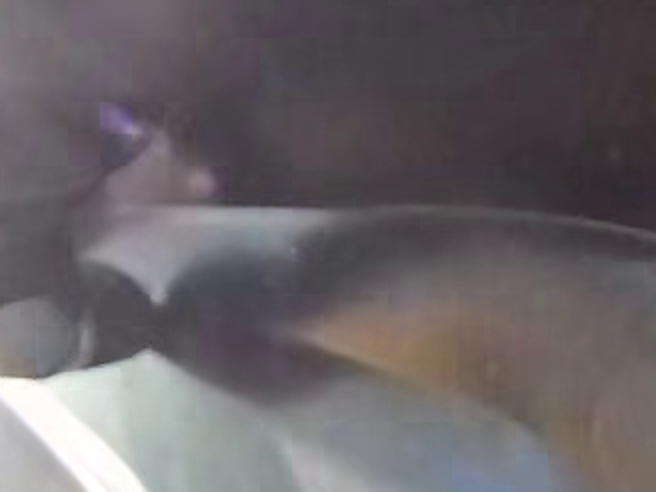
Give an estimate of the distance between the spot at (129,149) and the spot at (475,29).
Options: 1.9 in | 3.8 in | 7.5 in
3.8 in
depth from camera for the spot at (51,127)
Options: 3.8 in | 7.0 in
3.8 in
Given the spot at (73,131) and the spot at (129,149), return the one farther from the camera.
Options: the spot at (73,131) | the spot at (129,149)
the spot at (73,131)
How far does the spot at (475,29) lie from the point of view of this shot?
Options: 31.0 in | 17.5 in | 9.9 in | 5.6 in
5.6 in
